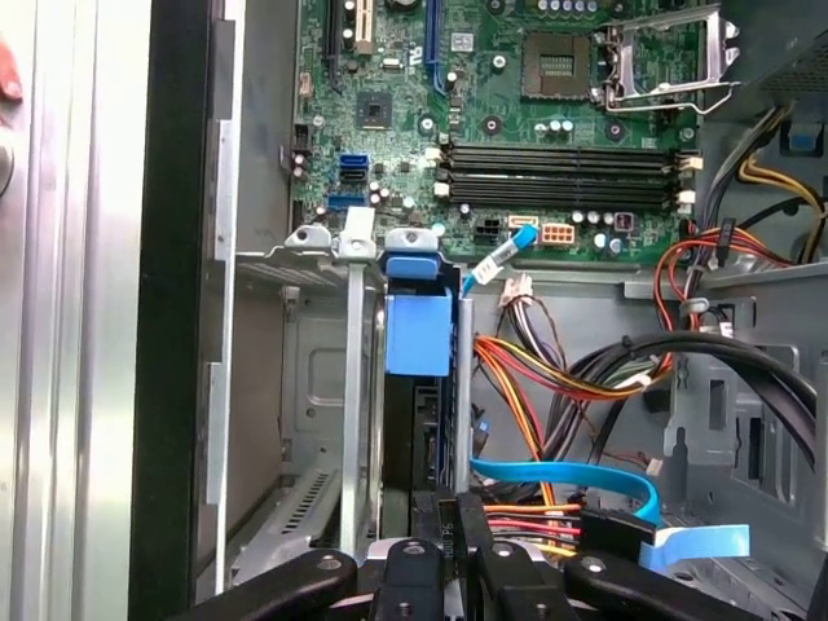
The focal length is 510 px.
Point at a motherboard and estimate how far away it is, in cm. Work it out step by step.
Location: (453, 115)
Edge pixels: (294, 132), (695, 132)
Size in pixels = 695 - 294 = 401 px
Physical size ≈ 24.3 cm
Depth = focal length × physical size / size in pixels = 510 × 24.3 / 401 = 30.9 cm
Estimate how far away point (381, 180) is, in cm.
31.2
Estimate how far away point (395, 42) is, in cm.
31.2
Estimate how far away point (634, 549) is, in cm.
11.7
